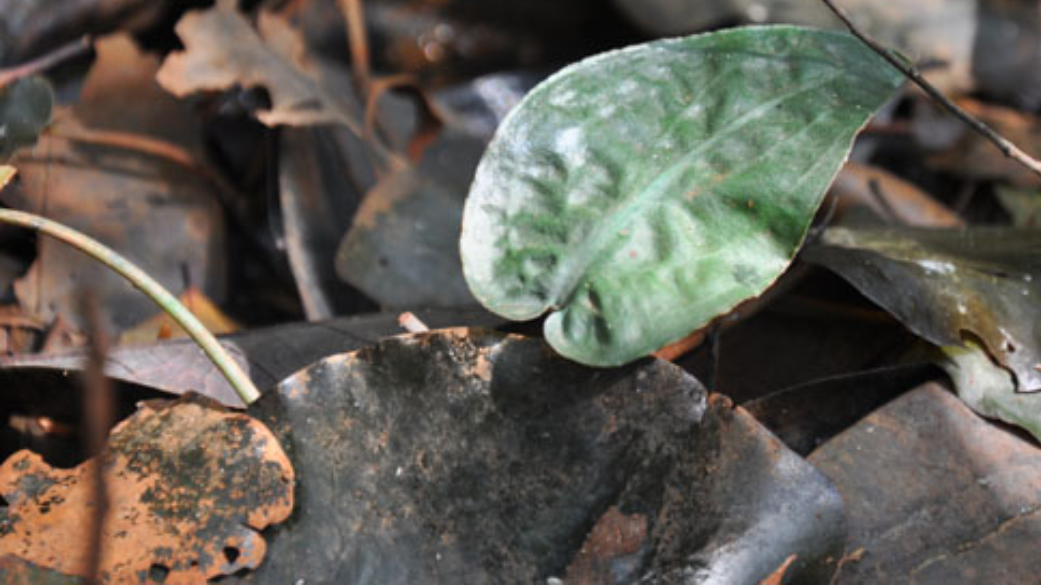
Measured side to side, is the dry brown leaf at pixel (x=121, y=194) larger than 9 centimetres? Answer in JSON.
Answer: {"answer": false}
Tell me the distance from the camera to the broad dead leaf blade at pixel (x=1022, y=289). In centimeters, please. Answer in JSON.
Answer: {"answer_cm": 31.5}
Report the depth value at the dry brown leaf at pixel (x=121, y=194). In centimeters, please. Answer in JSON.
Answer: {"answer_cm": 34.6}
